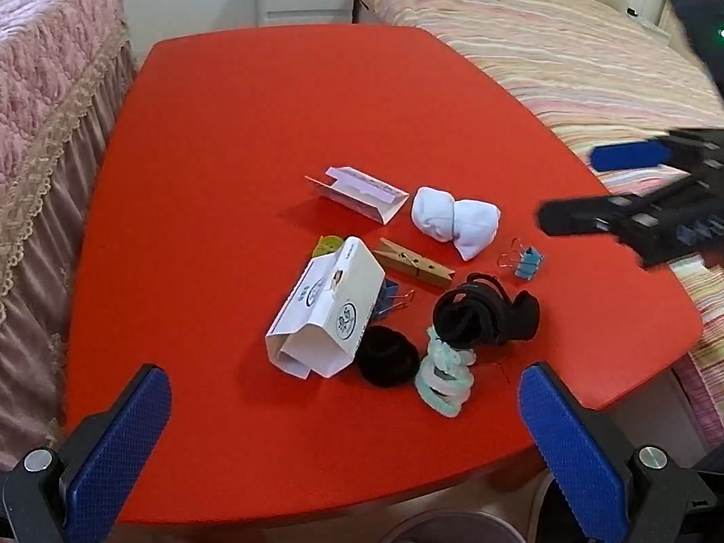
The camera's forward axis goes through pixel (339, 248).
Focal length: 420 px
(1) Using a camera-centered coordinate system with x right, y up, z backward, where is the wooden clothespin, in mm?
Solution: (48, -6, -297)
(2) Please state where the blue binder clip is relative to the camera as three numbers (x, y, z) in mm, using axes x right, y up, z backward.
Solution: (137, -6, -298)
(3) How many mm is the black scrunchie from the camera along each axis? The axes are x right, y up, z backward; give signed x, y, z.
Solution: (23, -58, -234)
